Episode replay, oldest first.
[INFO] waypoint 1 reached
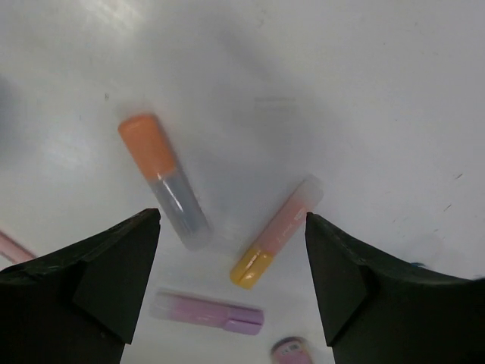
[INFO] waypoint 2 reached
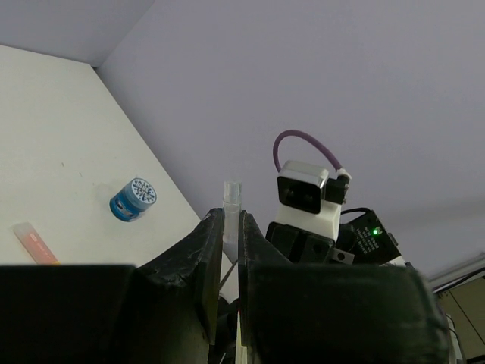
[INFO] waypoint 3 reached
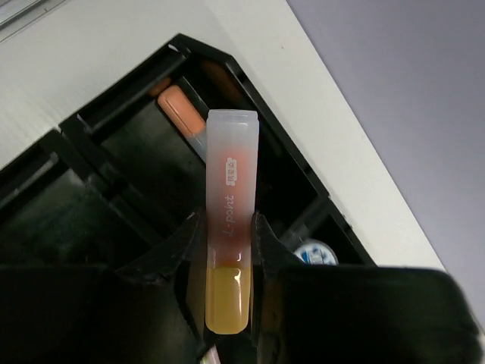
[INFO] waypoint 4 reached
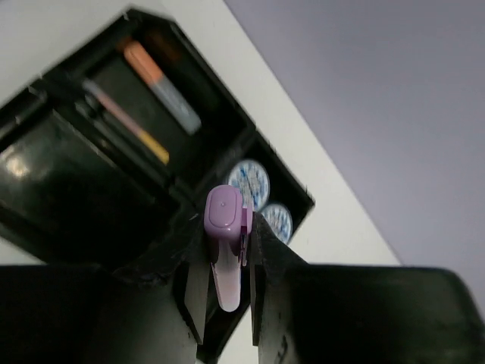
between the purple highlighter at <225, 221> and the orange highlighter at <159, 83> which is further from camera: The orange highlighter, I'd say.
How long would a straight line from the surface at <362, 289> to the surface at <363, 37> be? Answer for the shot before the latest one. I get 31.6cm.
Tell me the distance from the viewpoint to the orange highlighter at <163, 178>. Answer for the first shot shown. Close to 21.2cm.
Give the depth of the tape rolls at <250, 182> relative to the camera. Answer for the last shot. Somewhere near 35.7cm.
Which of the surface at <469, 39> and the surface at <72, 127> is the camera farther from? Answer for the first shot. The surface at <469, 39> is deeper.
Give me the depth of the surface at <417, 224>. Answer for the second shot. 71.7cm.
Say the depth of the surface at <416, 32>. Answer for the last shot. 30.6cm, roughly.
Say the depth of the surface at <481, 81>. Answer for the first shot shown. Approximately 26.1cm.
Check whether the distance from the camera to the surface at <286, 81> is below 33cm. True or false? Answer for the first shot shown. True
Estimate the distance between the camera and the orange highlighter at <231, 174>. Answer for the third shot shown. About 13.9cm from the camera.
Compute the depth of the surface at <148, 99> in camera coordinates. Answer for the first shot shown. It's roughly 20.2cm from the lens.
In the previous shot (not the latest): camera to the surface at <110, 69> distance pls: Depth: 25.1cm.
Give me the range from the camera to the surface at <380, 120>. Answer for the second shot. Maybe 69.4cm.
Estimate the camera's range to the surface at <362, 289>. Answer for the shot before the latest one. Maybe 3.2cm.
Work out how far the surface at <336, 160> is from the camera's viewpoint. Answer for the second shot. The depth is 29.0cm.
